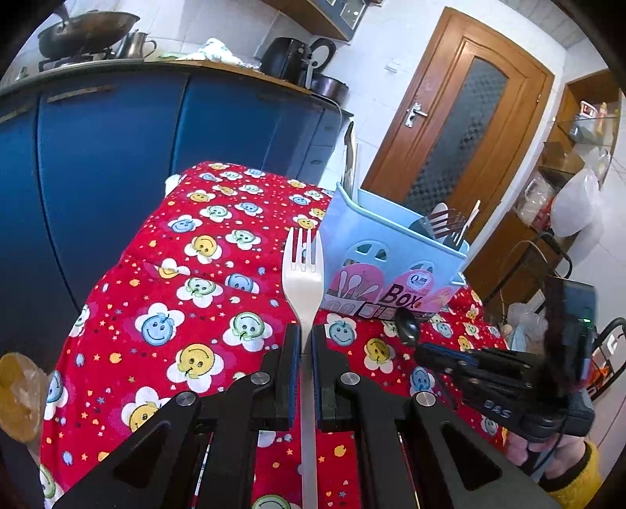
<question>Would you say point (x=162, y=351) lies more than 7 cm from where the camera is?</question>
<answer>yes</answer>
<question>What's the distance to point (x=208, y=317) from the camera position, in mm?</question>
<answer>183 mm from the camera.</answer>
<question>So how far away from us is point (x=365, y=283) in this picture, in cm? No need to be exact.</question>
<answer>Estimated at 22 cm.</answer>
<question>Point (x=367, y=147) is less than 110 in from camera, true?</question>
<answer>yes</answer>
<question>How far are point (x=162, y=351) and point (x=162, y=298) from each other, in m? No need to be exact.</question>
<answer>0.05 m</answer>
